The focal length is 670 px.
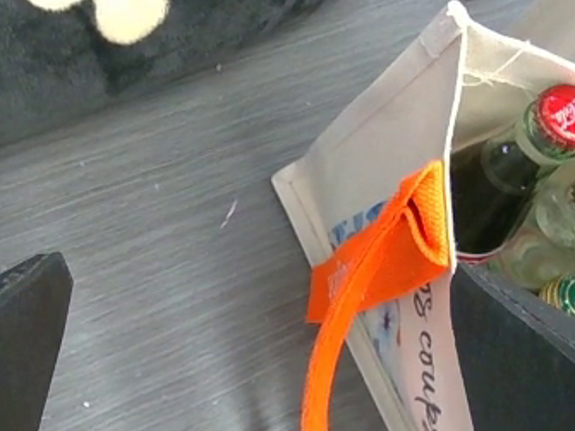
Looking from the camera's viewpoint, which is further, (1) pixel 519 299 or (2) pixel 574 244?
(2) pixel 574 244

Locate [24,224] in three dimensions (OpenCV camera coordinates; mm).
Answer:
(-181, 6, 457)

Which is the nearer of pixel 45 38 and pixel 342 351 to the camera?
pixel 45 38

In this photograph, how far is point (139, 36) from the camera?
36.9 cm

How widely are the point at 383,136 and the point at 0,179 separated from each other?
0.287 metres

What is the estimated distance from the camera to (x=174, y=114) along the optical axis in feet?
1.655

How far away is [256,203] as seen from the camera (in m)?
0.491

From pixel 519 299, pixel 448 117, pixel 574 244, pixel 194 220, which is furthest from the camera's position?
pixel 194 220

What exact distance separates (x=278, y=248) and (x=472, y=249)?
17.0cm

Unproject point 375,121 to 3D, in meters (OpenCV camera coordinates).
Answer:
(0.042, -0.045, 0.325)

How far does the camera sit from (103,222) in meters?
0.467

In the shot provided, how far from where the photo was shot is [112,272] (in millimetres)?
456

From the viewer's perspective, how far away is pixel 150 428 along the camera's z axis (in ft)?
1.399

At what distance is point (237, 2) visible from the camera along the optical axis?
0.397 meters

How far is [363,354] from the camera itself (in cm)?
46.1

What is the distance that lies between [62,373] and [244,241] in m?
0.149

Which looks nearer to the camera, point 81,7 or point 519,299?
point 519,299

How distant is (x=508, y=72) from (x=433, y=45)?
0.032 metres

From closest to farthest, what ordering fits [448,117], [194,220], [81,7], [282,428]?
[448,117] → [81,7] → [282,428] → [194,220]

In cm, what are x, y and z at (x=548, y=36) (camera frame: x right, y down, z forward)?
(12.2, -8.4, 31.5)

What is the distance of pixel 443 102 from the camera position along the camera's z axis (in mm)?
260

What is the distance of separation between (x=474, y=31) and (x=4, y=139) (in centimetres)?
28.3

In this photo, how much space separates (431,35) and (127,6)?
0.166 metres
